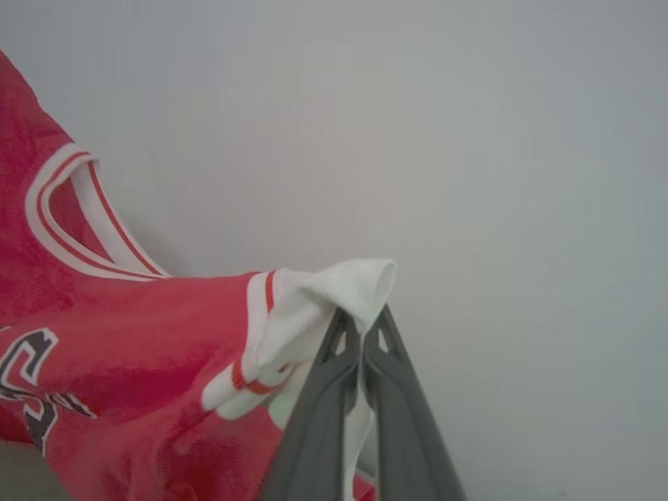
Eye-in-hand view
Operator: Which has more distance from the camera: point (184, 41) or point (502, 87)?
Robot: Point (184, 41)
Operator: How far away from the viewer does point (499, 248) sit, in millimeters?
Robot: 257 mm
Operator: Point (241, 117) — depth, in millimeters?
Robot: 281 mm
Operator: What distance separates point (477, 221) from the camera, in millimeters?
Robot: 253 mm
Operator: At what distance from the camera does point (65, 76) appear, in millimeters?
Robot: 314 mm
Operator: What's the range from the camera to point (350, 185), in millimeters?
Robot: 273 mm
